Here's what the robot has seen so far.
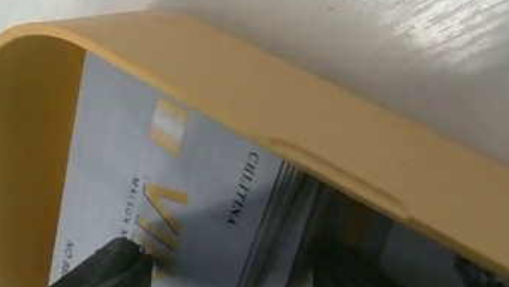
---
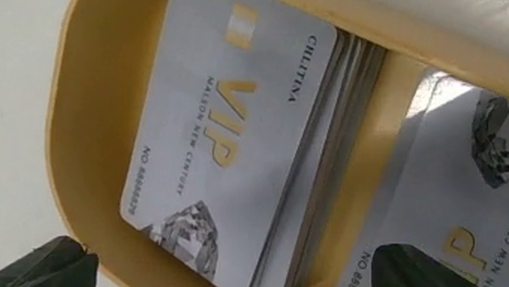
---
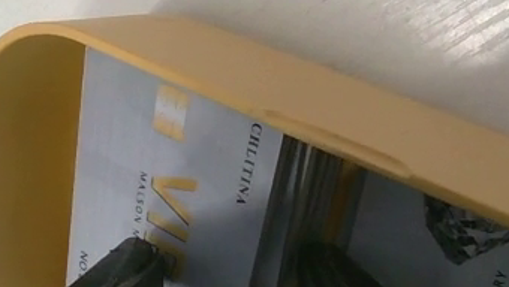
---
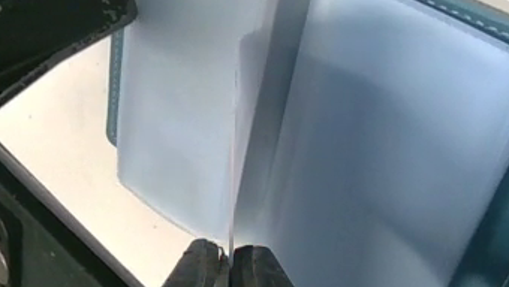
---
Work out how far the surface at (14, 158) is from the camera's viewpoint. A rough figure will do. Approx. 34 cm.
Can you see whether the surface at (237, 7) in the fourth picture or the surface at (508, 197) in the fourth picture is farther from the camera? The surface at (237, 7) in the fourth picture.
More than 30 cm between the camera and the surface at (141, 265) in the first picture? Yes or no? No.
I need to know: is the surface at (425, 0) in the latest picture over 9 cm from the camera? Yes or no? Yes.
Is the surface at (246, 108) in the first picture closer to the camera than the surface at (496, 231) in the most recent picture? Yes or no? Yes.
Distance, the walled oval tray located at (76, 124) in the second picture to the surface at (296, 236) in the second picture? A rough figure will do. Approx. 8 cm.
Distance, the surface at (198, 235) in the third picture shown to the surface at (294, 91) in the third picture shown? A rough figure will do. Approx. 4 cm.
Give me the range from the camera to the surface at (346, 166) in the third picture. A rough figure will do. Approx. 14 cm.
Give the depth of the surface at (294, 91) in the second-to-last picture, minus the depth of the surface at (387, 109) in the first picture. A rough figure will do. -2 cm.
